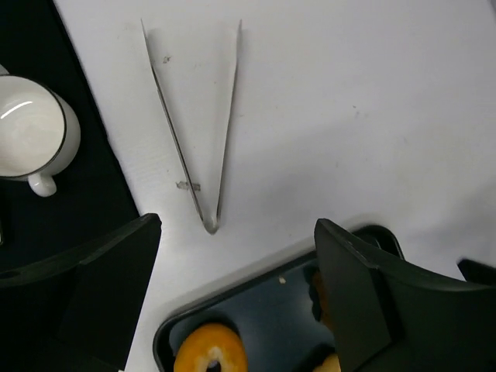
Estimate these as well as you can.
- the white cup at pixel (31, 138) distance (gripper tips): 32.0cm.
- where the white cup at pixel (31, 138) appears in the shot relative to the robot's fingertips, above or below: Above.
